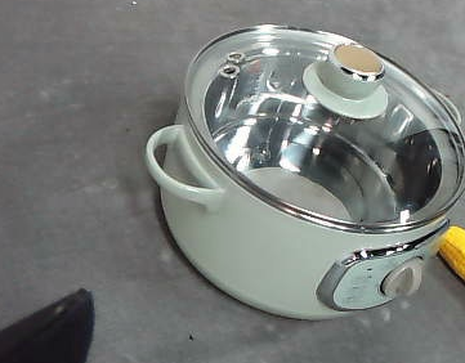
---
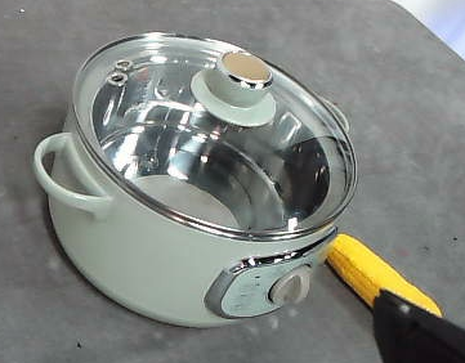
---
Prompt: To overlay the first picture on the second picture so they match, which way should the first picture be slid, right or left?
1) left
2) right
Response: 1) left

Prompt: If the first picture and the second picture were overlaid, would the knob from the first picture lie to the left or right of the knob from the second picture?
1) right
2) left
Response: 1) right

